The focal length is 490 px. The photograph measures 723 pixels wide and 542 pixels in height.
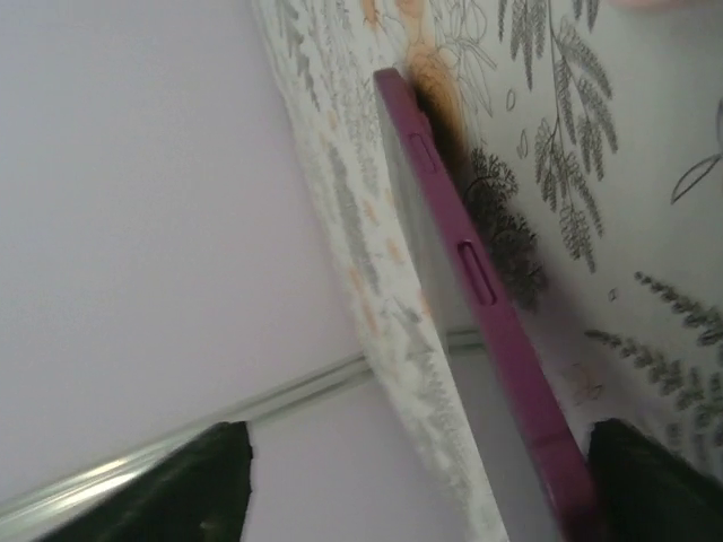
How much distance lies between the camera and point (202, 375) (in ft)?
2.037

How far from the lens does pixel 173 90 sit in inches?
19.05

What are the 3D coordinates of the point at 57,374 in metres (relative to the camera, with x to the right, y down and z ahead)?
(-0.330, 0.113, 0.566)

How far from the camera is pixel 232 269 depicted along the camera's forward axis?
0.574m

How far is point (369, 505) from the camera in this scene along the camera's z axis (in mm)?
497

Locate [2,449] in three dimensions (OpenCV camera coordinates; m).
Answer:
(-0.399, 0.200, 0.586)

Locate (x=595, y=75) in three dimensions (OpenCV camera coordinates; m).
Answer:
(0.040, -0.034, 0.080)

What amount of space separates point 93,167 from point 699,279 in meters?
0.528

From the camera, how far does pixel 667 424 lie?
9.5 cm

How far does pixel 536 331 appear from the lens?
0.454 feet

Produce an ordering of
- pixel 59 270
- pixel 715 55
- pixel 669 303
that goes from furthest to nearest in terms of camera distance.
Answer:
1. pixel 59 270
2. pixel 669 303
3. pixel 715 55

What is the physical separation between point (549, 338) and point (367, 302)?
31.4 cm

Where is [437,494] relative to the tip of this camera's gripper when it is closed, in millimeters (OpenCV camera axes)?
(65, 188, 387)

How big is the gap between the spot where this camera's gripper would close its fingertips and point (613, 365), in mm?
49

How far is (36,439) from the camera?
1.945 ft

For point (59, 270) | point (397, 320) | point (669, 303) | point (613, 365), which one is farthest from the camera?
point (59, 270)

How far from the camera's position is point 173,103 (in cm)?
48.8

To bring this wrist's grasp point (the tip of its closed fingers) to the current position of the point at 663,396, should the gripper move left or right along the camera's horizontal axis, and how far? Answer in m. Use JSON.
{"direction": "right", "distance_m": 0.050}

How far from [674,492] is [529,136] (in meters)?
0.075

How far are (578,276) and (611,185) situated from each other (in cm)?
2.7

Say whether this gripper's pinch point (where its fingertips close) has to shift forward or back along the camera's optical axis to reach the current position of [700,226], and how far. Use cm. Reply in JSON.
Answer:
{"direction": "back", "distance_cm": 2.5}

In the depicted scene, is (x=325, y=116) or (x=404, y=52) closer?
(x=404, y=52)

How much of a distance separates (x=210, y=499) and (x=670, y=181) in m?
0.089

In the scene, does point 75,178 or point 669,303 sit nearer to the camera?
point 669,303

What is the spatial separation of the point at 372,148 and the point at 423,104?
0.080m

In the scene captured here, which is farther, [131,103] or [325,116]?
[131,103]

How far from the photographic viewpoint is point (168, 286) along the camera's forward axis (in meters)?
0.561
